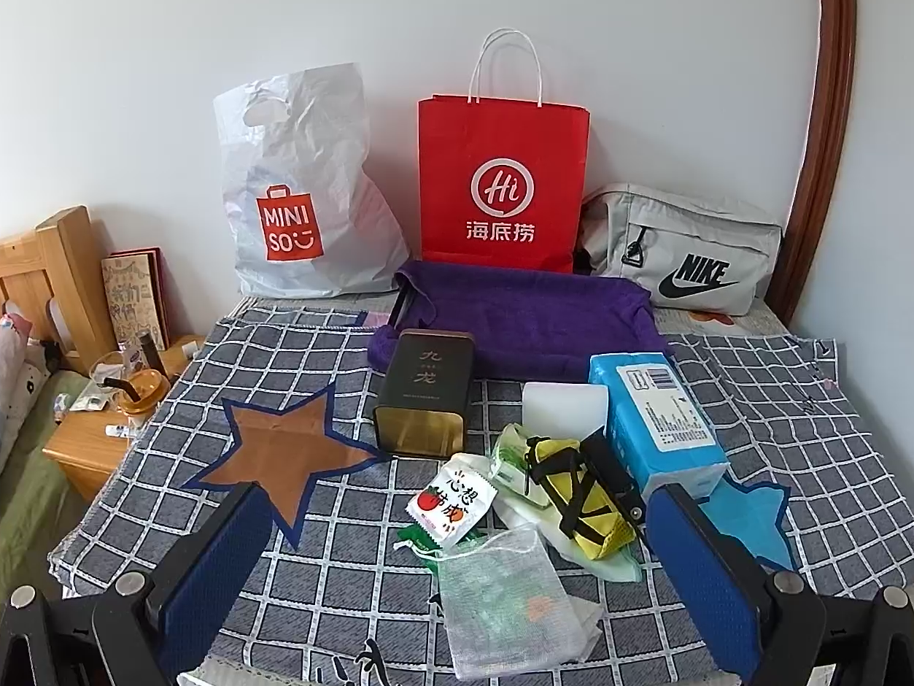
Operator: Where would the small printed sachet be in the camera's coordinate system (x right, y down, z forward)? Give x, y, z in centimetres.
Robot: -0.7, 11.2, 33.8
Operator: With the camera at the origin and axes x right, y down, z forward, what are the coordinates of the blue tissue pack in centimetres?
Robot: 18.1, 5.4, 37.4
